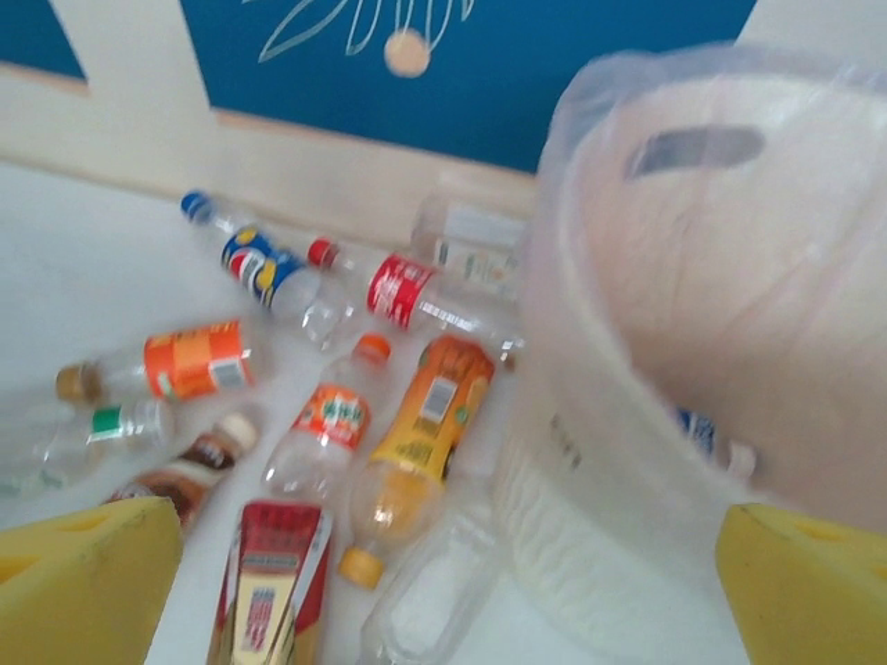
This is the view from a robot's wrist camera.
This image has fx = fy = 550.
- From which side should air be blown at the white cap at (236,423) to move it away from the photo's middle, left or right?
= right
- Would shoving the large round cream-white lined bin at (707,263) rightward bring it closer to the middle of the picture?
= no
